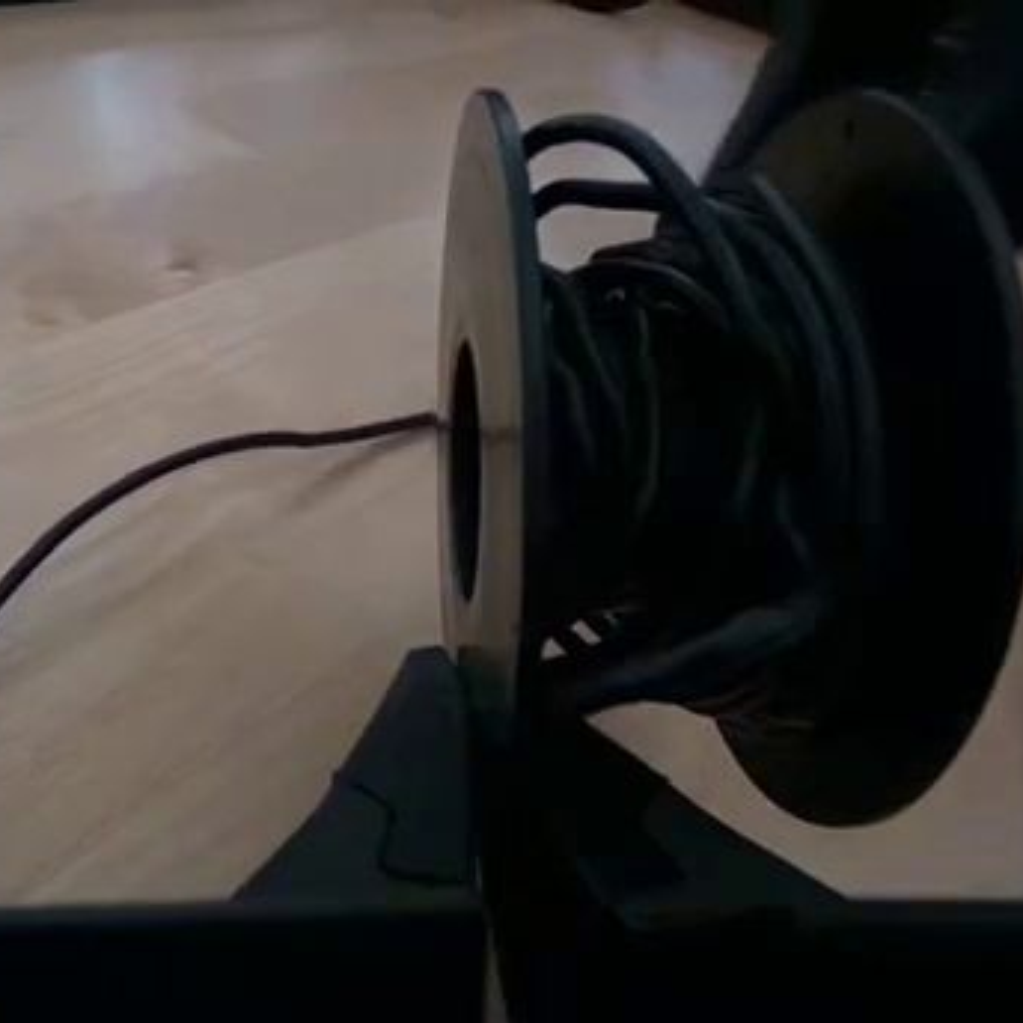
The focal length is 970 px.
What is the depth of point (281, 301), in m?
0.200
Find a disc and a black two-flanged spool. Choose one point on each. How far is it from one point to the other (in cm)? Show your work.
Disc: pixel (884, 188), depth ≈ 9.0 cm
Black two-flanged spool: pixel (857, 709), depth ≈ 8.8 cm
Offset across the image ≈ 4.9 cm
Depth offset = 9.0 - 8.8 = 0.2 cm
Distance = √(offset across the image² + depth offset²) = √(4.9² + 0.2²) = 4.9 cm
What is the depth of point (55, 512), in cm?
14.3
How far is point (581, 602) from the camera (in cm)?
9.4
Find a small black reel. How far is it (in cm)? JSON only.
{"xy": [738, 447], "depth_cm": 9.0}
